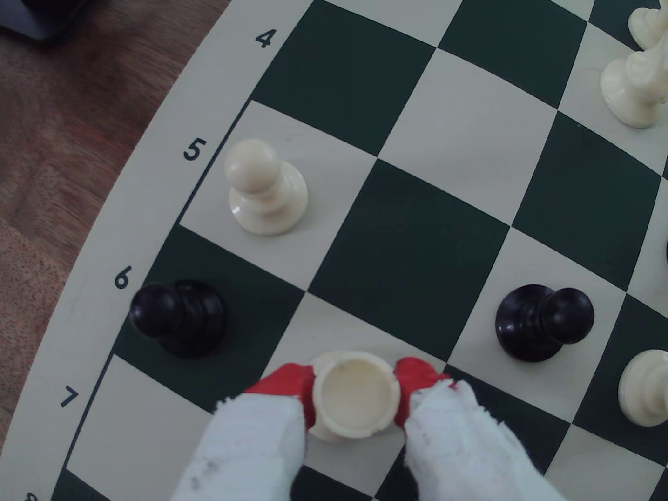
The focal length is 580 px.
At which pixel can you see a cream pawn, and how far away, in cm? column 265, row 187, 11.6 cm
Is the black pawn located at column 177, row 316 nearer to the camera than pixel column 255, row 358, or the other way round? Tell me briefly. Should be the black pawn located at column 177, row 316.
Find a green square. Give the pixel, then the depth in cm. column 408, row 256, 13.7 cm
I need to know: is pixel column 97, row 176 over 6 cm from the camera? yes
